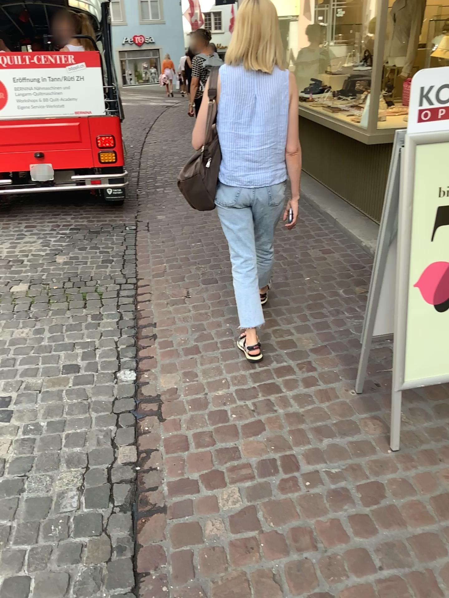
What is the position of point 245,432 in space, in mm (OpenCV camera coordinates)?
(93, 587, 2094)

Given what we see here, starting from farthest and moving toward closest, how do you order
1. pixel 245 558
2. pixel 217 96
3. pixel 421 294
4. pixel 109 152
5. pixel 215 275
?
1. pixel 109 152
2. pixel 215 275
3. pixel 217 96
4. pixel 421 294
5. pixel 245 558

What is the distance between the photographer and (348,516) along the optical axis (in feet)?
5.55

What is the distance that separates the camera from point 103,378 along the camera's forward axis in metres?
2.47

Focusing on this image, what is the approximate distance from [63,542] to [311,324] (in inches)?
65.9

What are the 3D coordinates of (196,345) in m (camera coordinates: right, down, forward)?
(-0.15, 0.29, 2.71)

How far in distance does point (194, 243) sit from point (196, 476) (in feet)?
8.06

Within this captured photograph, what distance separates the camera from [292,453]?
1.97 m

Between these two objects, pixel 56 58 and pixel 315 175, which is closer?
pixel 56 58

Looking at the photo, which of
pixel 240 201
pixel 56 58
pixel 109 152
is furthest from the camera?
pixel 109 152

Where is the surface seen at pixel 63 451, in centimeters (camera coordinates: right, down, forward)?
(-65, 64, 203)

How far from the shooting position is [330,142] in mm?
3998

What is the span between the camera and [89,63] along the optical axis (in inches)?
162

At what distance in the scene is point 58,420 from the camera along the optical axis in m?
2.19

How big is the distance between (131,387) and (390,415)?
1194 mm

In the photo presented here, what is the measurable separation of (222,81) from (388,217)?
0.92m

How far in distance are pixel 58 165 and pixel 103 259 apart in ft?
3.74

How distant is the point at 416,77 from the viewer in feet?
5.28

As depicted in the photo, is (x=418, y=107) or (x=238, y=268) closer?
(x=418, y=107)

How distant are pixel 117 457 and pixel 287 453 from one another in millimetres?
682

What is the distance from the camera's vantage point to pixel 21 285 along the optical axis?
135 inches

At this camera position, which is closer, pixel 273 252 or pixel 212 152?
pixel 212 152

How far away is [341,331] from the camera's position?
2.73m
